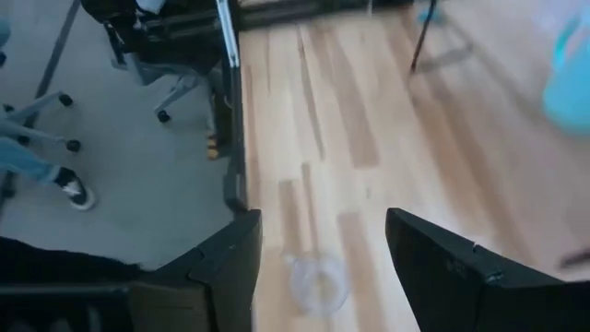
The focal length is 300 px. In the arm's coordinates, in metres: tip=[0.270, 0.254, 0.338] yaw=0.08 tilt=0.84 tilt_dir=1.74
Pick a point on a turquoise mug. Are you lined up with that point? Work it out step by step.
Turquoise mug: pixel (566, 93)
Going straight down, the gripper lands at: (327, 295)
Gap right in the picture ~ 0.261 m
Gap up in the picture ~ 0.182 m
Picture right, in the arm's axes = (cos(yaw), sin(yaw)) = (cos(0.08), sin(0.08)) = (0.997, 0.080)
Picture up, in the arm's axes = (-sin(yaw), cos(yaw)) = (-0.080, 0.997)
Move = gap right * picture right + gap up * picture up = 0.261 * (0.997, 0.080) + 0.182 * (-0.080, 0.997) = (0.246, 0.202) m
New position = tip + move = (0.270, 0.254) + (0.246, 0.202) = (0.516, 0.456) m
Length of the move = sqrt(0.246**2 + 0.202**2) = 0.318 m
Lined up (within 0.02 m)? 0.318 >= 0.02, so no
